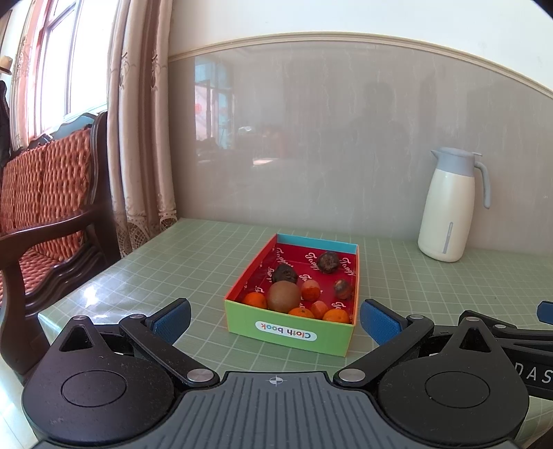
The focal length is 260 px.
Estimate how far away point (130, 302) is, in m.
0.370
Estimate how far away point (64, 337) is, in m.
0.065
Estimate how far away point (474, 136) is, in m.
0.489
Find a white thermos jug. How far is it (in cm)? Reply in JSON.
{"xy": [450, 200], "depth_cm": 46.9}
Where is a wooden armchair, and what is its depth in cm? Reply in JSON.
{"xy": [58, 237], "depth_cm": 53.2}
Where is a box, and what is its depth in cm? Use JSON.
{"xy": [327, 337], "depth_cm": 28.4}
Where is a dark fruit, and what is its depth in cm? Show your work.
Position in the image: (329, 261)
Edge pixels: (323, 252), (333, 272)
Size in pixels = sqrt((333 - 323)**2 + (272 - 252)**2) = 22 px
True size ~ 4.0 cm
Depth = focal length * true size / size in pixels = 260 * 4.0 / 22 = 47.3 cm
